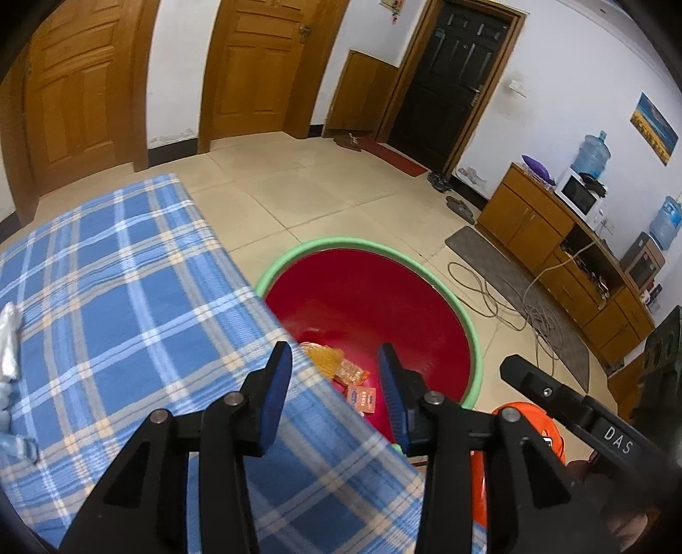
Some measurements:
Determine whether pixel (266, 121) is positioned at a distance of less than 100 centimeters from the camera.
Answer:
no
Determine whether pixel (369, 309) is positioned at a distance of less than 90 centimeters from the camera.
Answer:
yes
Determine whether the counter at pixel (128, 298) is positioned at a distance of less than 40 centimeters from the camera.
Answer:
yes
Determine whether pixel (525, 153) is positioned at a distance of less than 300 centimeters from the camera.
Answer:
yes
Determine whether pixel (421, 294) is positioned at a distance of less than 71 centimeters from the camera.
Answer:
yes
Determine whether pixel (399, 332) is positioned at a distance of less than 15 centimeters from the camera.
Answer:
no
